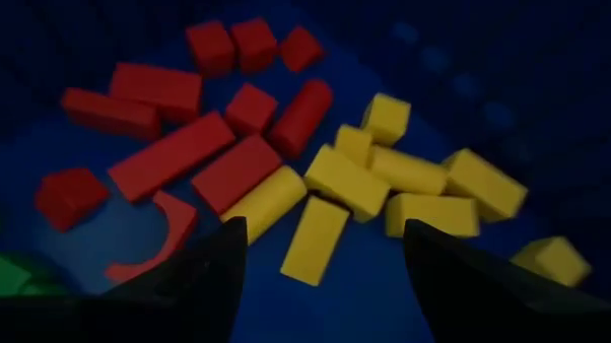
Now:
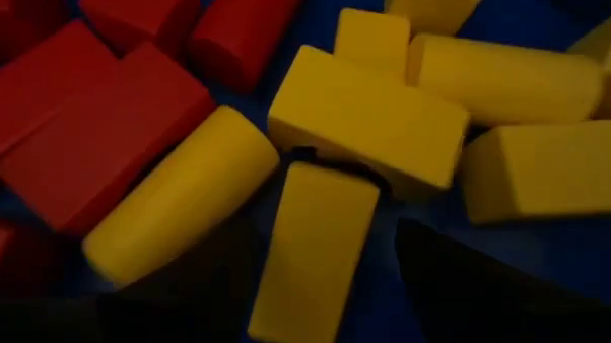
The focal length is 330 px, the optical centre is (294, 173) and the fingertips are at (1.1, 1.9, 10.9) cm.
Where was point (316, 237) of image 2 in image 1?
[318, 229]
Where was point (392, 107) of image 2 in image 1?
[358, 178]
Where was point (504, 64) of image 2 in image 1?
[407, 166]
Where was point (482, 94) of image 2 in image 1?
[397, 178]
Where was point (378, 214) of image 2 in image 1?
[347, 225]
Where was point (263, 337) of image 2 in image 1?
[289, 272]
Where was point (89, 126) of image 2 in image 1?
[230, 168]
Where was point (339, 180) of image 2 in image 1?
[330, 206]
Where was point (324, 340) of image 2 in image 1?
[316, 276]
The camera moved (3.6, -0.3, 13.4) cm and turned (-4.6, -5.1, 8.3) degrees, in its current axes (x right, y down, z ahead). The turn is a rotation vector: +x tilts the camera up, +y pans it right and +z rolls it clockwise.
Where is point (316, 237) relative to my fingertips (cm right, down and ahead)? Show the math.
Same point in image 1: (318, 229)
Lens distortion: small
With the camera's turn undone = (318, 229) rotated by (4.6, 5.1, -8.3) degrees = (353, 196)
Shift in y = 196 - 237 = -41 px
Pixels from centre = 196 - 173 = 23 px
Depth = (focal length * move down - pixels from centre * move ahead) / shift = (330 * (-0.3) - 23 * 13.4) / (-41) = (-99 - 308.2) / (-41) = -407.2 / (-41) = 9.9 cm
Right of the camera = (x - centre x) * depth / focal length = (316 - 294) * 9.9 / 330 = 0.7 cm
Down from the camera = (y - centre y) * depth / focal length = (237 - 173) * 9.9 / 330 = 1.9 cm
From the fingertips = (right, down, depth) - fingertips = (0.7, 1.9, 9.9) - (1.1, 1.9, 10.9) = (-0.4, 0.0, -1.0) cm
Between the fingers? yes
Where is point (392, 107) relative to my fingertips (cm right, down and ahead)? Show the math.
Same point in image 1: (358, 178)
Lens distortion: small
With the camera's turn undone = (358, 178) rotated by (4.6, 5.1, -8.3) degrees = (387, 140)
Shift in y = 140 - 107 = 33 px
Pixels from centre = 140 - 173 = -33 px
Depth = (focal length * move down - pixels from centre * move ahead) / shift = (330 * (-0.3) - (-33) * 13.4) / 33 = (-99 - (-442.2)) / 33 = 343.2 / 33 = 10.4 cm
Right of the camera = (x - centre x) * depth / focal length = (392 - 294) * 10.4 / 330 = 3.1 cm
Down from the camera = (y - centre y) * depth / focal length = (107 - 173) * 10.4 / 330 = -2.1 cm
From the fingertips = (right, down, depth) - fingertips = (3.1, -2.1, 10.4) - (1.1, 1.9, 10.9) = (2.0, -4.0, -0.5) cm
Between the fingers? no
